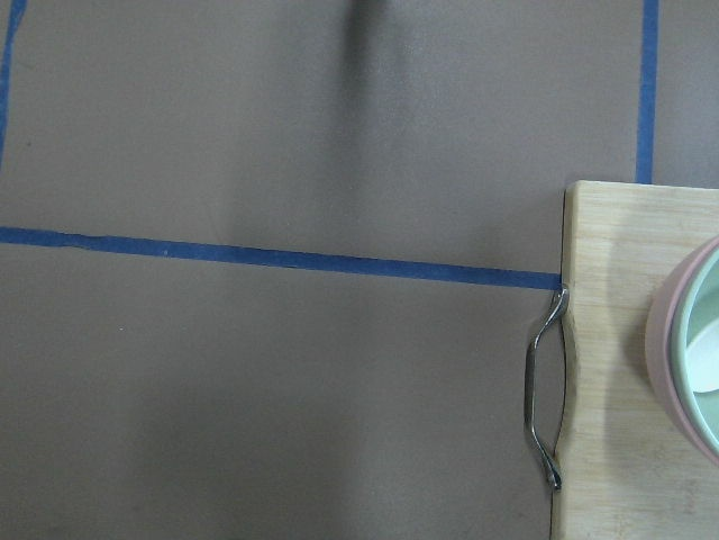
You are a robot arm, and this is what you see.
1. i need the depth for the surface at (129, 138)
The surface at (129, 138) sits 12.6 in from the camera.
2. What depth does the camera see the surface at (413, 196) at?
The estimated depth of the surface at (413, 196) from the camera is 12.5 in.
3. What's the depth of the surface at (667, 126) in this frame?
The camera is separated from the surface at (667, 126) by 12.7 in.
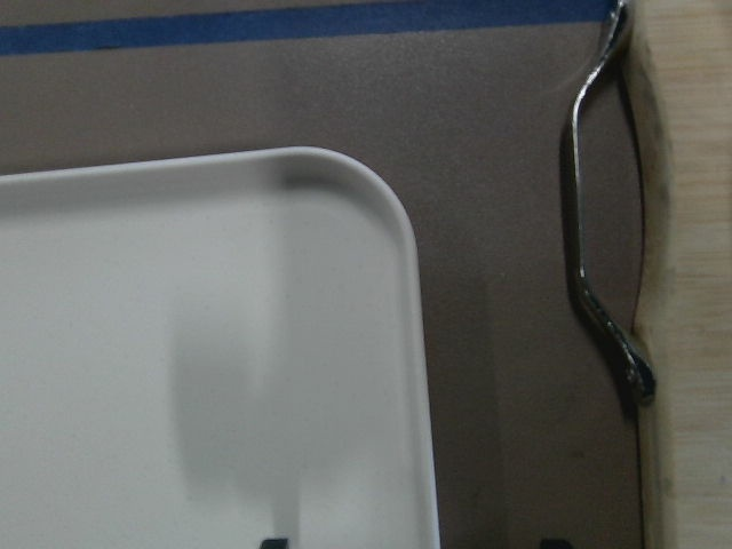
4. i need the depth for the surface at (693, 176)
The surface at (693, 176) sits 5.6 in from the camera.
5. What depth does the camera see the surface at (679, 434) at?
The estimated depth of the surface at (679, 434) from the camera is 5.6 in.
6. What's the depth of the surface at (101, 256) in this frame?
The camera is separated from the surface at (101, 256) by 6.7 in.
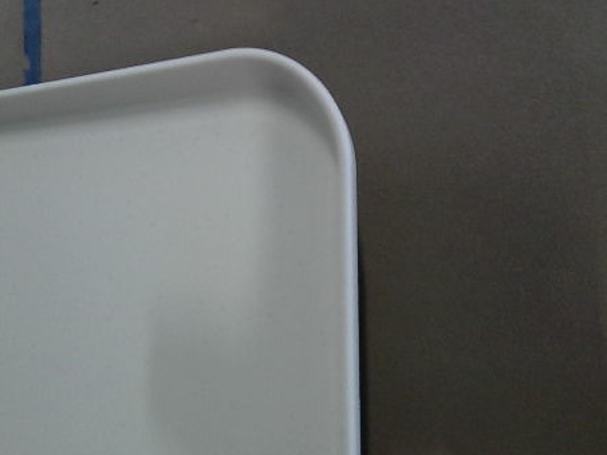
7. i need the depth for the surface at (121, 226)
The surface at (121, 226) sits 8.2 in from the camera.
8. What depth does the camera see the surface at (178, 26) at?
The estimated depth of the surface at (178, 26) from the camera is 8.9 in.
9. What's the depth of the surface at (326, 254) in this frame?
The camera is separated from the surface at (326, 254) by 7.4 in.
